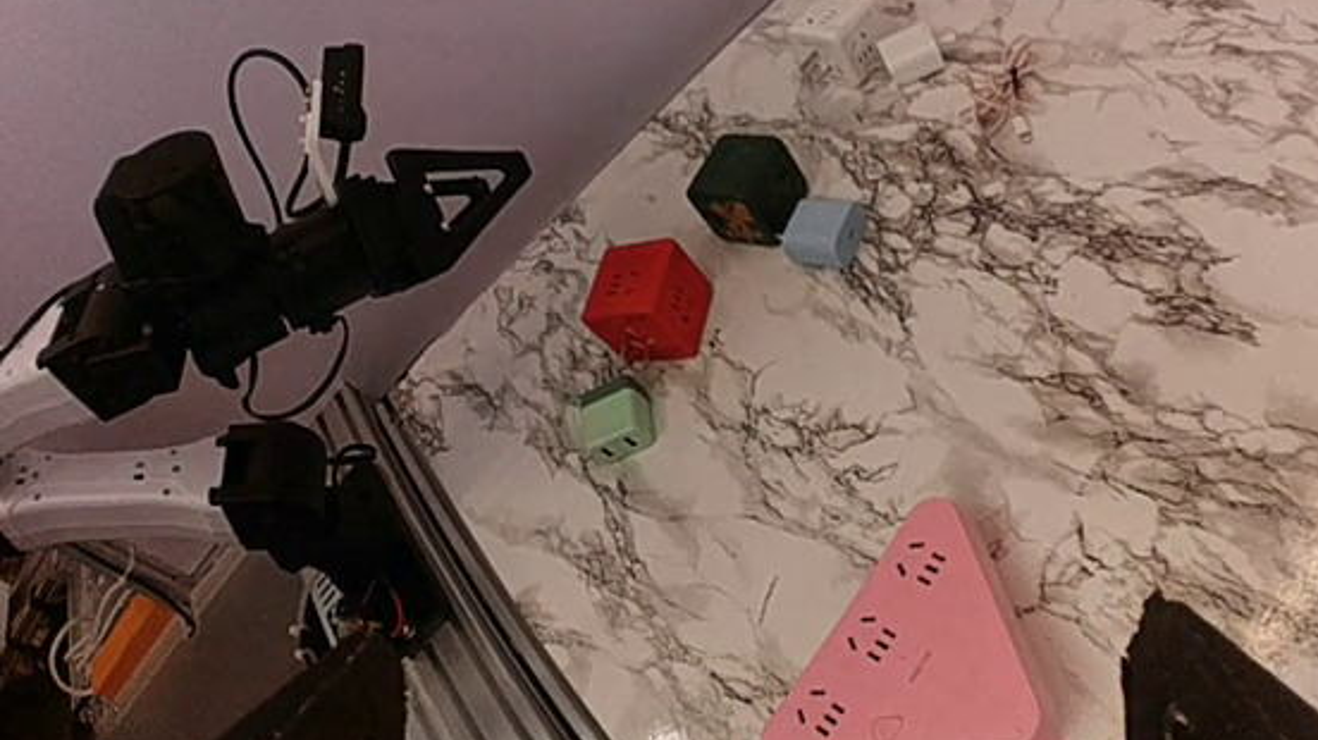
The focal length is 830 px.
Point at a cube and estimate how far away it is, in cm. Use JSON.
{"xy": [824, 232], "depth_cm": 52.7}
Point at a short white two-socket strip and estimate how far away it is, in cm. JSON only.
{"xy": [910, 53], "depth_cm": 59.7}
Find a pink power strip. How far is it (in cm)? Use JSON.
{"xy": [920, 686], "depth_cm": 31.9}
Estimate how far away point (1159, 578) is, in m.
0.331
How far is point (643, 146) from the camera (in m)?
0.732
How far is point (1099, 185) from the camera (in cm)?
47.9
